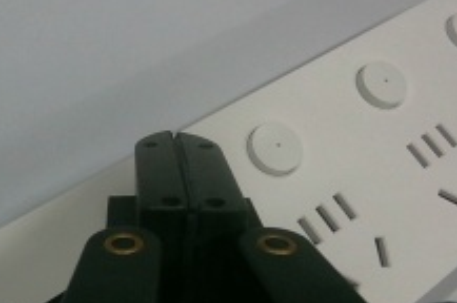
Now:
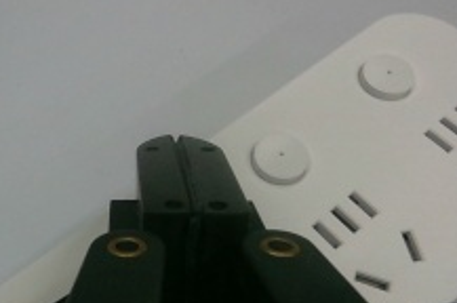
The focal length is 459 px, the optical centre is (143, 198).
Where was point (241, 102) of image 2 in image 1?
[315, 34]
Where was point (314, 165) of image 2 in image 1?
[409, 95]
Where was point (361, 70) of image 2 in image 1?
[449, 21]
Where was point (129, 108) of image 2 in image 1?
[212, 18]
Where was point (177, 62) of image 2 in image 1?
out of view
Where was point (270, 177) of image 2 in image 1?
[375, 98]
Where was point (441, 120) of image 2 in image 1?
out of view
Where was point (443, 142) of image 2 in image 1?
out of view
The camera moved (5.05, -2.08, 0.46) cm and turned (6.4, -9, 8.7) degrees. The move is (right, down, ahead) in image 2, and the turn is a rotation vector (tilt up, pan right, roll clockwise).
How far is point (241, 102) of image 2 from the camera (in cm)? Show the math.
Match in image 1: (315, 34)
Lens distortion: small
Without the rotation = (315, 34) rotated by (-6.4, 9, -8.7) degrees = (370, 50)
Shift in x = 370 - 241 = 129 px
Pixels from centre = 370 - 143 = 227 px
Depth = (focal length * move right - pixels from centre * move ahead) / shift = (459 * 5.05 - 227 * 0.46) / 129 = (2317.95 - 104.42) / 129 = 2213.53 / 129 = 17.2 cm
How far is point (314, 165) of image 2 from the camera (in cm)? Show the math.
Match in image 1: (409, 95)
Lens distortion: small
Without the rotation = (409, 95) rotated by (-6.4, 9, -8.7) degrees = (490, 92)
Shift in x = 490 - 314 = 176 px
Pixels from centre = 490 - 143 = 347 px
Depth = (focal length * move right - pixels from centre * move ahead) / shift = (459 * 5.05 - 347 * 0.46) / 176 = (2317.95 - 159.62) / 176 = 2158.33 / 176 = 12.3 cm
